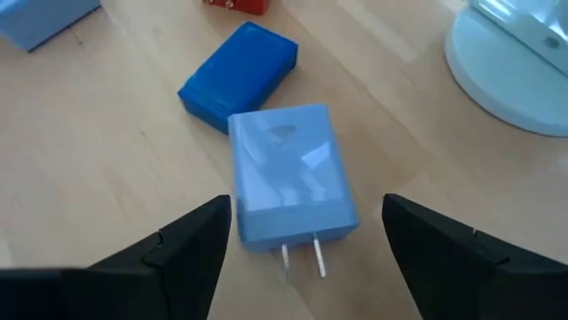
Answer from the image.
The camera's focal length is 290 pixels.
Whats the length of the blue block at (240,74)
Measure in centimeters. 6.3
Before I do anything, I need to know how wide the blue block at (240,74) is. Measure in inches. 1.5
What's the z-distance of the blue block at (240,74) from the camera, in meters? 0.147
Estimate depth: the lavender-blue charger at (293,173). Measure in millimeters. 114
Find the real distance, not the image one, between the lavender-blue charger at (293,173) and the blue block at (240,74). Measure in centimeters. 6.5
